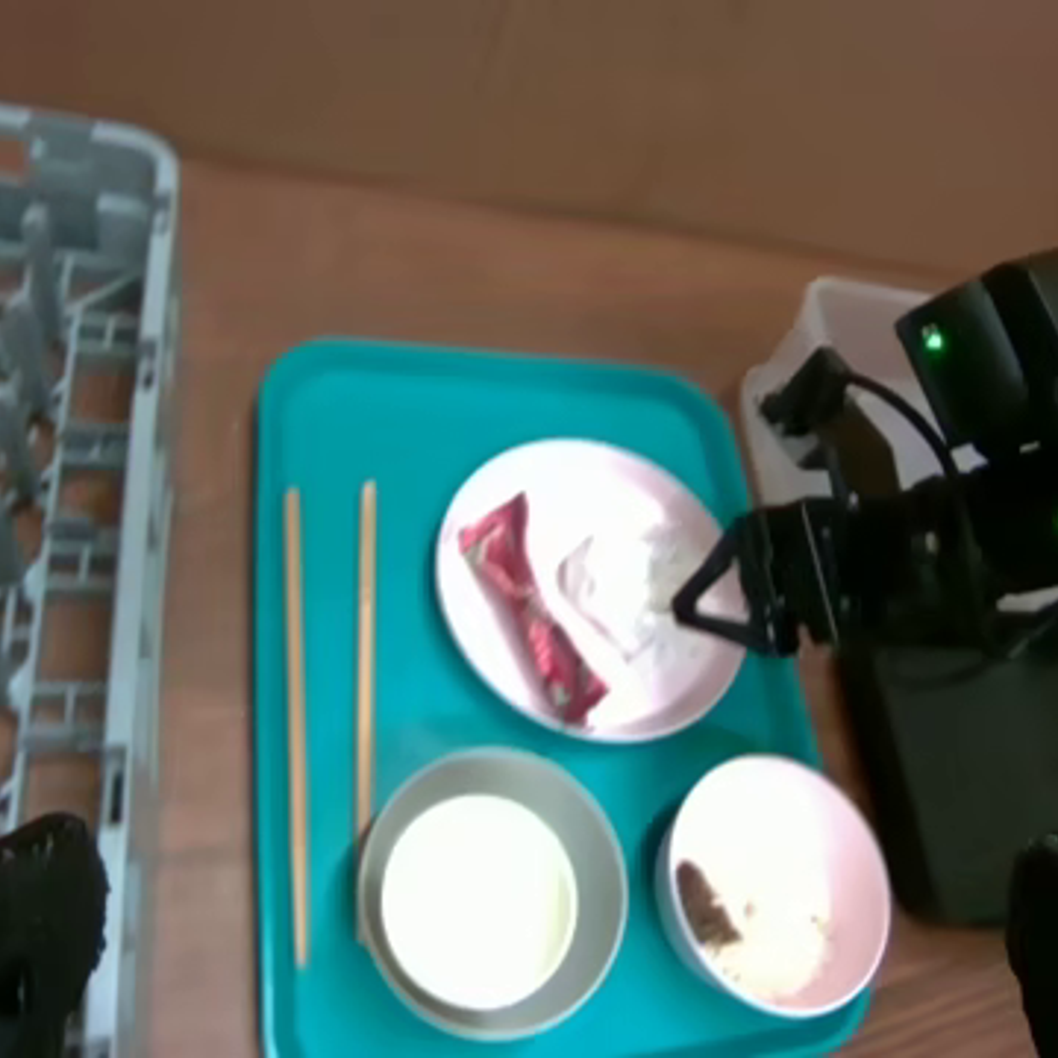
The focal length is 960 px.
### For the bowl at (771,841), is its width over 16 cm? Return a boolean.
False

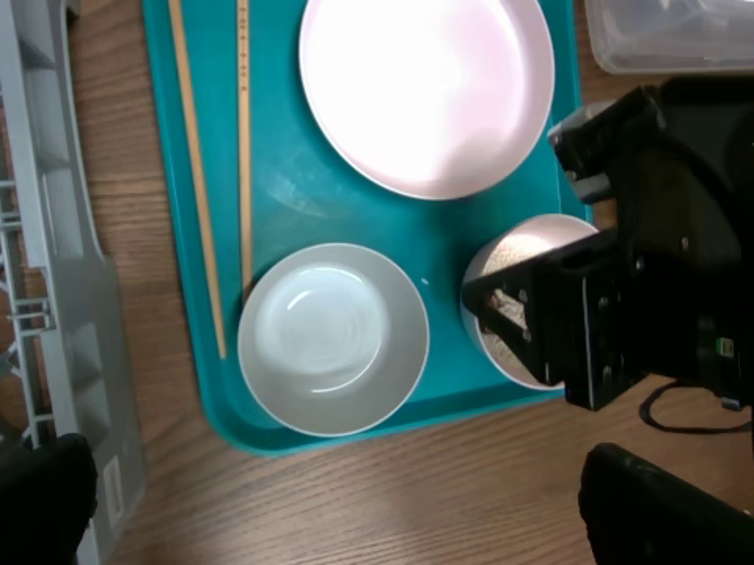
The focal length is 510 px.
### For the white bowl at (333,331), is its width over 8 cm? Return a boolean.
True

